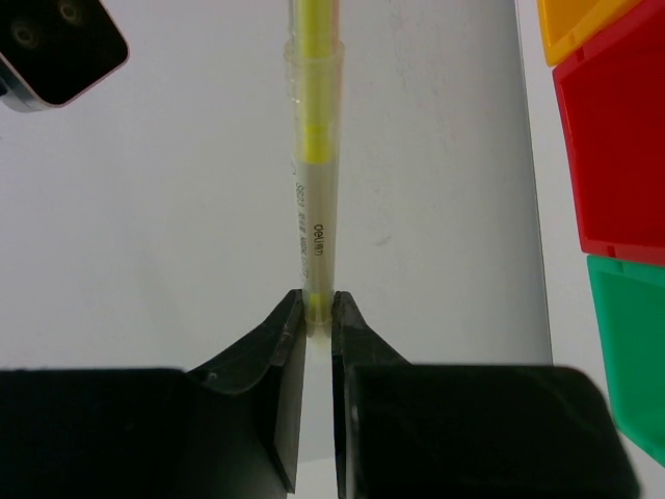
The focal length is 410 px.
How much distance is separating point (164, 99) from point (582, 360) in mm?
612

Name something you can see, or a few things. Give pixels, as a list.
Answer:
- clear-barrelled yellow highlighter [314, 187]

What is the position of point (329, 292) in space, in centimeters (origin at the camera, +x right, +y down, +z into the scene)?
(-0.2, 1.1, 12.4)

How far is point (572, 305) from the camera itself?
1.556 feet

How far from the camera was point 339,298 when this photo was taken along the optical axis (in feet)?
0.433

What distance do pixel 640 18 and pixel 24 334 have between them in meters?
0.793

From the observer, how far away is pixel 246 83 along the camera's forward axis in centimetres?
52.7

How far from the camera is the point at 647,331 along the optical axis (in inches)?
9.87

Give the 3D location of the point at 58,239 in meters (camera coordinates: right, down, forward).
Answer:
(-0.398, -0.022, 0.578)

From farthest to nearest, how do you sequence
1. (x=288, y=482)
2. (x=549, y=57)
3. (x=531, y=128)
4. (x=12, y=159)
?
(x=12, y=159) > (x=531, y=128) > (x=549, y=57) > (x=288, y=482)

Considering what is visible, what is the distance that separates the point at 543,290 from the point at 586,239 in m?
0.402

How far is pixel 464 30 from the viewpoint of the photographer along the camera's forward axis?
1.681 ft

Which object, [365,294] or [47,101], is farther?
[365,294]

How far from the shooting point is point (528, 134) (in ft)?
1.791

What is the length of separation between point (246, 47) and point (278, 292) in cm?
33.3

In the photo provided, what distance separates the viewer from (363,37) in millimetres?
523

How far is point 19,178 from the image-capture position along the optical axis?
0.553 metres

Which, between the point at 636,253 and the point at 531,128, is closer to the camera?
the point at 636,253
